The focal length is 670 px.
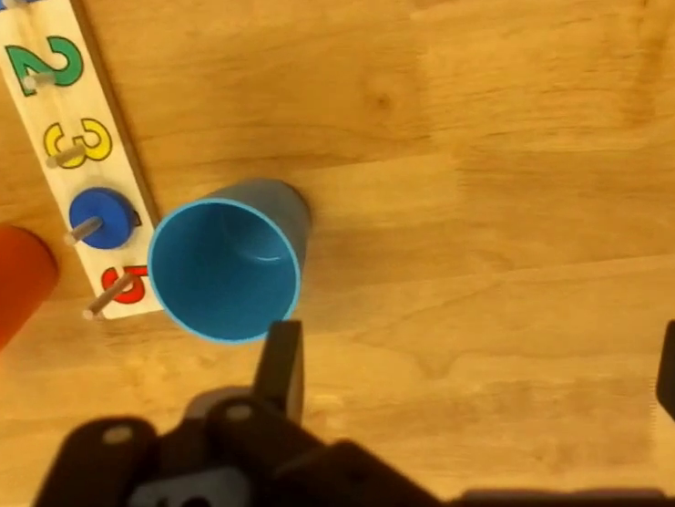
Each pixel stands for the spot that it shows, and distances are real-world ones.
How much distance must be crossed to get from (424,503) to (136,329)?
0.397 metres

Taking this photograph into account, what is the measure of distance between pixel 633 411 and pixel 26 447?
43.2cm

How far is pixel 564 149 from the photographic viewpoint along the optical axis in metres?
0.369

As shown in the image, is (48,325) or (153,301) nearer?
(153,301)

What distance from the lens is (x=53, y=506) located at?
9.1 cm

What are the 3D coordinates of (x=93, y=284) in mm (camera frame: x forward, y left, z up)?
(432, 155, -20)

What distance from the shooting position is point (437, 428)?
0.447m

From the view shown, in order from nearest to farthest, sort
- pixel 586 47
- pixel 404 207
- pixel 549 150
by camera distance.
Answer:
pixel 586 47
pixel 549 150
pixel 404 207

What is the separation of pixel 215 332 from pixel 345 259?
0.330ft

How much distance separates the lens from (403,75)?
1.205 feet

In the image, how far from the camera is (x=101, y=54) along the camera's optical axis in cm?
38.8

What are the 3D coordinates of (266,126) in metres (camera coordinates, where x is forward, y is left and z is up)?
(0.390, 0.041, 0.073)

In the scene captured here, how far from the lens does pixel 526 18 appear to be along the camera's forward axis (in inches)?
13.67

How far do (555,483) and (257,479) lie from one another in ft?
1.329

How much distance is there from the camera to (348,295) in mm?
422

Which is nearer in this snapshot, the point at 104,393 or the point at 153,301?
the point at 153,301

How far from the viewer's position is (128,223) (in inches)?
15.88

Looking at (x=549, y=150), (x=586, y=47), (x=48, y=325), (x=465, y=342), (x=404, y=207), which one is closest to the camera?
(x=586, y=47)

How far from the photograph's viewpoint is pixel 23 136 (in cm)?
41.5

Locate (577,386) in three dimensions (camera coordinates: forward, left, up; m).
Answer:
(0.420, -0.154, -0.085)

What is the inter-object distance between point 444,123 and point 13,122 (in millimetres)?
257

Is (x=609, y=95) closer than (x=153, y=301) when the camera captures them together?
Yes

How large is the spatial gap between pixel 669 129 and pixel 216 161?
0.256 metres
